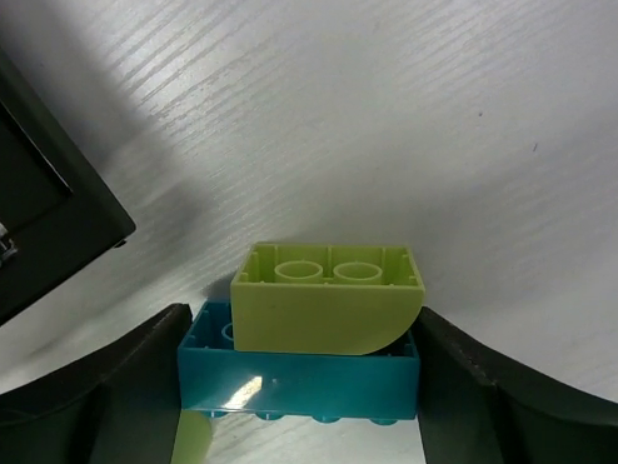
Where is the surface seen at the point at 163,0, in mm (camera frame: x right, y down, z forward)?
(-39, -62, 133)

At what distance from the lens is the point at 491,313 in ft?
0.50

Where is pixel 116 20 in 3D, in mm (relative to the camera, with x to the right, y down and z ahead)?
(-53, -58, 135)

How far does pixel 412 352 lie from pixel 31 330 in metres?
0.14

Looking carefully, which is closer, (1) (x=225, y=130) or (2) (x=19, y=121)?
(2) (x=19, y=121)

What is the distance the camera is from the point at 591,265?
0.14 meters

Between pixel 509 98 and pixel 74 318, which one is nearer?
pixel 509 98

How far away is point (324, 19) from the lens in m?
0.13

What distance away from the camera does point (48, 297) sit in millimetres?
163

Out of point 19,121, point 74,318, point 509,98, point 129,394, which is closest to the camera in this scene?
point 129,394

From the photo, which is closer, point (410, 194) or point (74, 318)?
point (410, 194)

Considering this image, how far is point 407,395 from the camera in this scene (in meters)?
0.08

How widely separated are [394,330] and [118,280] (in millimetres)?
92

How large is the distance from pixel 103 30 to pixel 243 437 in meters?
0.14

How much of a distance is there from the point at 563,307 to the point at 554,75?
68mm

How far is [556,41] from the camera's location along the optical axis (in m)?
0.13

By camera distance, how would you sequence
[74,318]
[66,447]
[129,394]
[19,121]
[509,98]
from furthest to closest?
[74,318]
[509,98]
[19,121]
[129,394]
[66,447]

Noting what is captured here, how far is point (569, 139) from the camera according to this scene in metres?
0.14

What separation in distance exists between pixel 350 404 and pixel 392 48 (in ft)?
0.31

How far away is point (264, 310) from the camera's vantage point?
11.9 centimetres

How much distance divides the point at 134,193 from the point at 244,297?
56mm

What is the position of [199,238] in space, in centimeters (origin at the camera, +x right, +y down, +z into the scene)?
(-3.4, 0.2, 15.2)

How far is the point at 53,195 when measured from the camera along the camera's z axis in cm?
11.5
